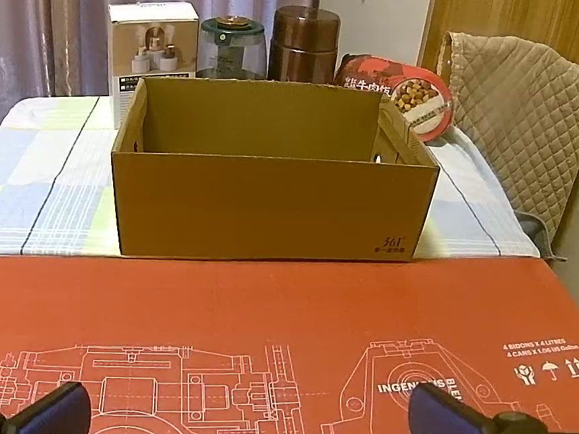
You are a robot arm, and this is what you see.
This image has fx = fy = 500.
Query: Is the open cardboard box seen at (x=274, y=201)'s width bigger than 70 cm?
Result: No
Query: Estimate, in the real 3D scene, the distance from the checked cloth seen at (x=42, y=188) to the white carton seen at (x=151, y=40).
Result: 27.0 cm
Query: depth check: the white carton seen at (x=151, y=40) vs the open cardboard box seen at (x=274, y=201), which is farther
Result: The white carton
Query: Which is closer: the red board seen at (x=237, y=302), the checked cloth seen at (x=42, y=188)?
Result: The red board
